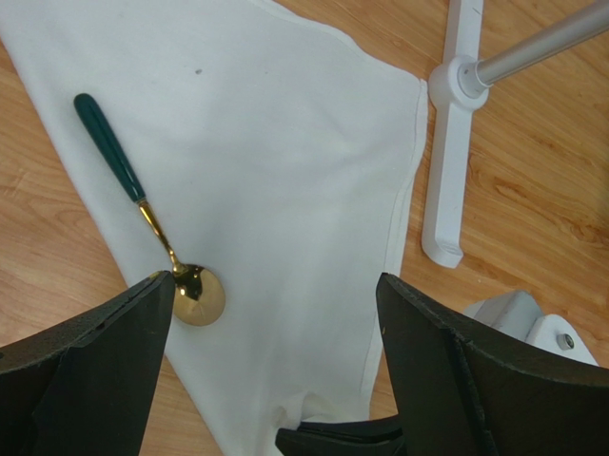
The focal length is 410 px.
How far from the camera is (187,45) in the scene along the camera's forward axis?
0.323m

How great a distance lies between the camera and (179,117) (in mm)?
313

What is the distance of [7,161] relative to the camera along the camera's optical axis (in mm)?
261

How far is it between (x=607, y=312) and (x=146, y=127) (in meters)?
0.555

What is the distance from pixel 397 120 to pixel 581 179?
11.05 inches

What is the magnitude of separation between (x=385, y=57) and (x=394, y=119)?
0.217ft

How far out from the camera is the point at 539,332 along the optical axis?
139 mm

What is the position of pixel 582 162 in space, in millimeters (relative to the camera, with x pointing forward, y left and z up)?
(524, -340, 80)

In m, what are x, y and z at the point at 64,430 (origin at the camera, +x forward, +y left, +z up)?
(0.071, 0.044, -0.037)

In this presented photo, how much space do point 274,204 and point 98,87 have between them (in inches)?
6.23

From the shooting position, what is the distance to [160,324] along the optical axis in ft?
0.424

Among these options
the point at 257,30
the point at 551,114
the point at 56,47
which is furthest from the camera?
the point at 551,114

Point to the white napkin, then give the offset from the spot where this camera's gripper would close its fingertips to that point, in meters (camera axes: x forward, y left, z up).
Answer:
(274, 161), offset (0.194, 0.015, 0.076)

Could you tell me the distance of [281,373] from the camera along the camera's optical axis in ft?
1.076

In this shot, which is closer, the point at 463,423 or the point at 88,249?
the point at 463,423

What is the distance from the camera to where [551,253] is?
481mm

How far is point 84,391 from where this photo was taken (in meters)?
0.078

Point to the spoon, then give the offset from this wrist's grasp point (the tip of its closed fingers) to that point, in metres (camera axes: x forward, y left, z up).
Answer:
(142, 213), offset (0.145, 0.108, 0.031)

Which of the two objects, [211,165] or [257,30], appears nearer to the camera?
[211,165]
